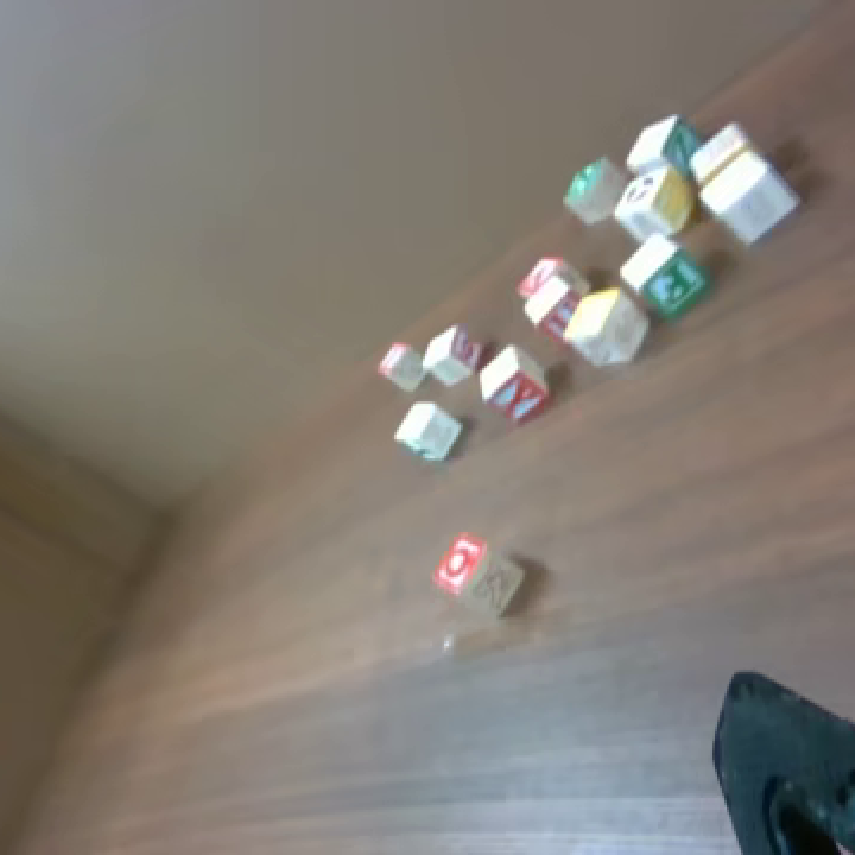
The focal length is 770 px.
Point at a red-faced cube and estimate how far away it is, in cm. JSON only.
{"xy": [514, 388], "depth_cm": 48.3}
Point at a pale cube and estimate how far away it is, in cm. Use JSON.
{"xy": [609, 328], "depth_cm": 43.0}
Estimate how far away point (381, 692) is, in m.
0.455
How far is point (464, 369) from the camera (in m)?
0.587
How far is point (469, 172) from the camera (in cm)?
62.5
